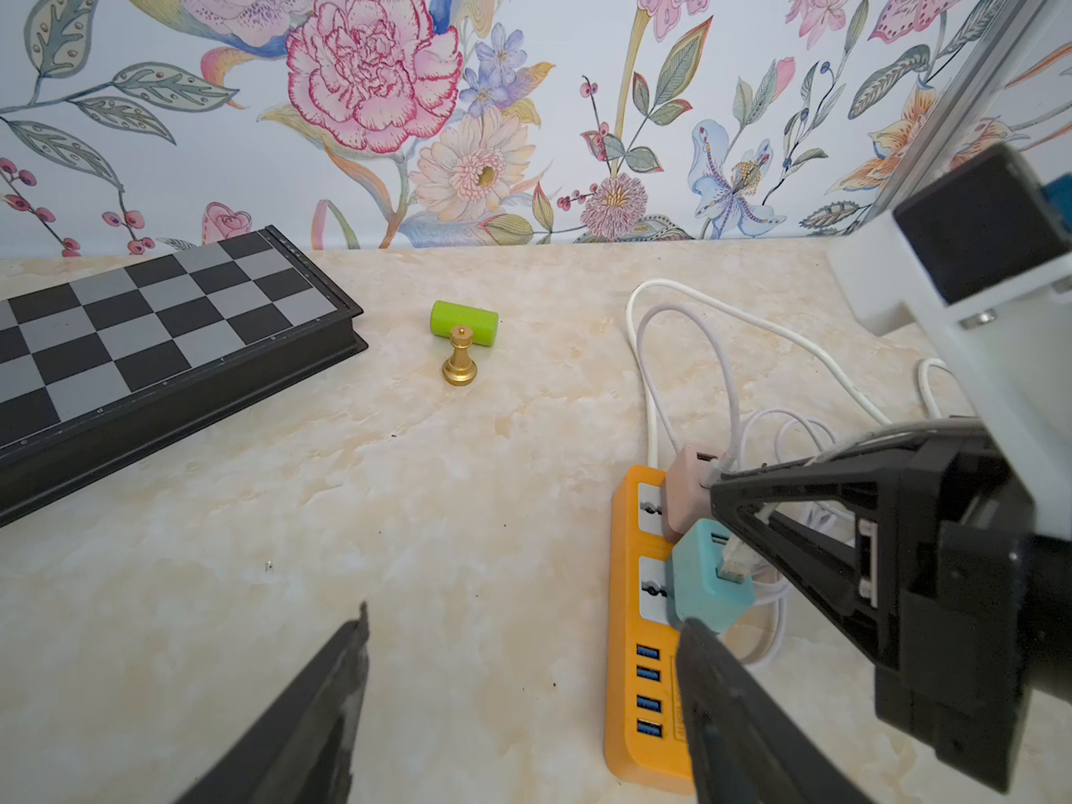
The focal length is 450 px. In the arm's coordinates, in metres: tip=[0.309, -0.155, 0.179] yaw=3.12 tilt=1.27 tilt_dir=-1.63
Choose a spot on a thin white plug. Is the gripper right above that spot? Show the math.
Thin white plug: pixel (729, 564)
Where the gripper would land: (474, 778)
Gap right in the image ≈ 0.108 m
Gap up in the image ≈ 0.063 m
Image right, in the arm's axes = (cos(yaw), sin(yaw)) = (cos(3.12), sin(3.12)) = (-1.000, 0.022)
Image up, in the arm's axes = (-sin(yaw), cos(yaw)) = (-0.022, -1.000)
Move = gap right * image right + gap up * image up = 0.108 * (-1.000, 0.022) + 0.063 * (-0.022, -1.000) = (-0.109, -0.061) m
Goal = tip + move = (0.309, -0.155) + (-0.109, -0.061) = (0.200, -0.216) m
Length of the move = sqrt((-0.109)^2 + (-0.061)^2) = 0.125 m
Lined up (within 0.02 m)? 0.125 >= 0.02, so no
